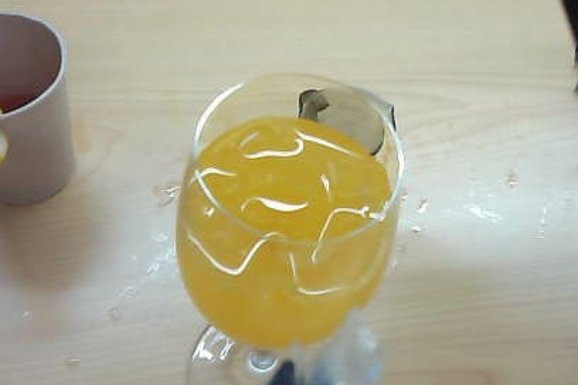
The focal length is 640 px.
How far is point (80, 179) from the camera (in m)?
0.400
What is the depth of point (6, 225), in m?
0.373
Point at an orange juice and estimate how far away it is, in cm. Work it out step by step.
Position in the image: (286, 224)
Endpoints: (260, 347), (306, 121)
Span in pixels = sqrt((306 - 260)**2 + (347 - 121)**2) = 231 px
Actual span ~ 8.0 cm
Distance from the camera = focal length * actual span / span in pixels = 640 * 8.0 / 231 = 22.2 cm
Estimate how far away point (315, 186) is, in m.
0.221
